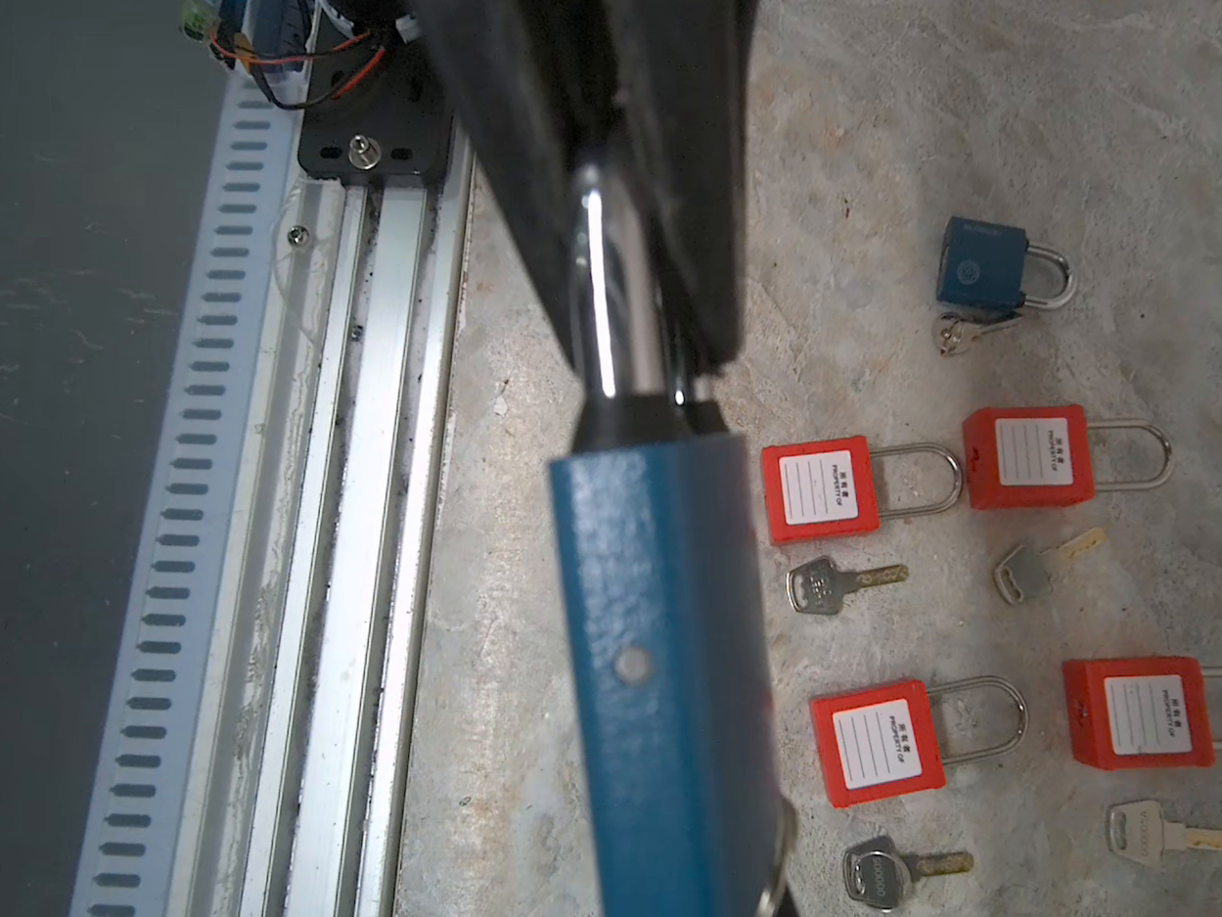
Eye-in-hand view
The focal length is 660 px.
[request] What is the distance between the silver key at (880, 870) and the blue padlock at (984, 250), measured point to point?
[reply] 0.256 m
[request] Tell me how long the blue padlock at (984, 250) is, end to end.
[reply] 0.066 m
